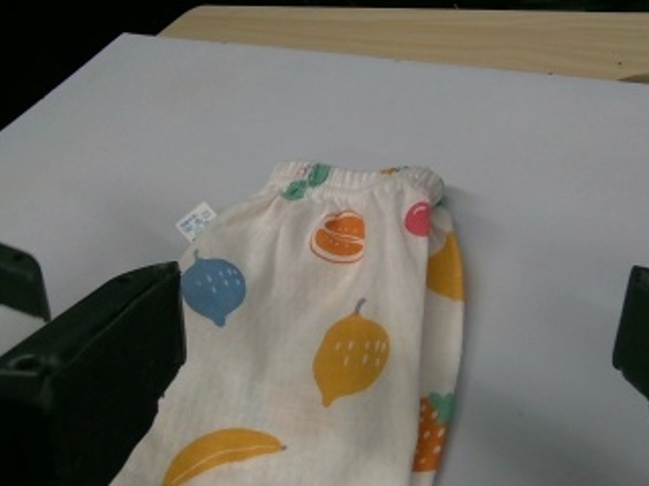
For this image, determine the depth of the fruit-print garment at pixel (x=351, y=335).
A) 23.8cm
B) 34.9cm
C) 51.0cm
D) 16.3cm

D

What's the range from the camera to the point at (x=272, y=79)?
A) 34.3cm
B) 16.1cm

A

the point at (x=108, y=371) or the point at (x=613, y=280) nearer to camera
A) the point at (x=613, y=280)
B) the point at (x=108, y=371)

B

The point at (x=514, y=454) and the point at (x=169, y=177): which one is nearer to the camera?
A) the point at (x=514, y=454)
B) the point at (x=169, y=177)

A

How far away from the viewer does the point at (x=142, y=367) sit?
A) 3.6cm
B) 14.6cm
C) 7.2cm

C

Depth to the point at (x=67, y=389), please.
A) 3.9cm
B) 2.6cm
C) 5.8cm
D) 8.6cm

C

